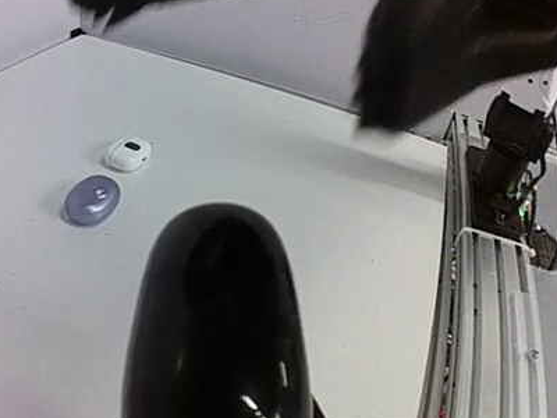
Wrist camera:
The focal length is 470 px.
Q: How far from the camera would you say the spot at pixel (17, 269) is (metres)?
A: 0.380 metres
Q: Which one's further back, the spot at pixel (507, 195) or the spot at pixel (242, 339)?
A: the spot at pixel (507, 195)
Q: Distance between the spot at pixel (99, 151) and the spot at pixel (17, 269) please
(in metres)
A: 0.208 metres
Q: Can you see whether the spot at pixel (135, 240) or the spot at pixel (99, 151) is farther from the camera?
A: the spot at pixel (99, 151)
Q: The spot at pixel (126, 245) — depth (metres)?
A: 0.435 metres
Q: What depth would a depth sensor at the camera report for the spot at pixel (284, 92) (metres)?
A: 0.796 metres
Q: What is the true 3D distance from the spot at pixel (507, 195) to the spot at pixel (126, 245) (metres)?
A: 0.472 metres
